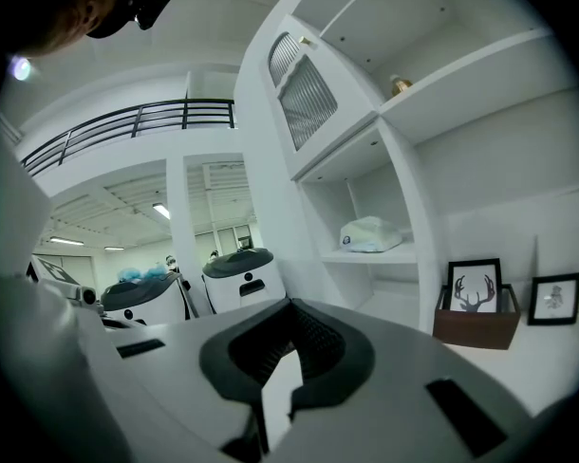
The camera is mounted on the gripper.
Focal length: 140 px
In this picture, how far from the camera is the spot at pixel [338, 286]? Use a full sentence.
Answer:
The photo places the spot at pixel [338, 286] at a depth of 0.425 m.
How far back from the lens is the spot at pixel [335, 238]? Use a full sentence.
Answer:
The camera sees the spot at pixel [335, 238] at a depth of 0.449 m.
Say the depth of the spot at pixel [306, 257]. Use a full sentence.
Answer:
In camera coordinates, the spot at pixel [306, 257] has a depth of 0.949 m.
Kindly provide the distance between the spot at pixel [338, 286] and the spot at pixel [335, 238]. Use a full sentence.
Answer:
distance from the spot at pixel [338, 286] to the spot at pixel [335, 238] is roughly 0.153 m
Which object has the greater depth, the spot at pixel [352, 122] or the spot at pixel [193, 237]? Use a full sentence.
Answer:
Of the spot at pixel [352, 122] and the spot at pixel [193, 237], the more remote from the camera is the spot at pixel [193, 237].
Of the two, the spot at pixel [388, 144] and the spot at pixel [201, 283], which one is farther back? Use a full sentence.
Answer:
Measured from the camera, the farther of the spot at pixel [388, 144] and the spot at pixel [201, 283] is the spot at pixel [201, 283].
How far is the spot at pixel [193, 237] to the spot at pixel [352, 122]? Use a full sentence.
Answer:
distance from the spot at pixel [193, 237] to the spot at pixel [352, 122] is roughly 1.743 m
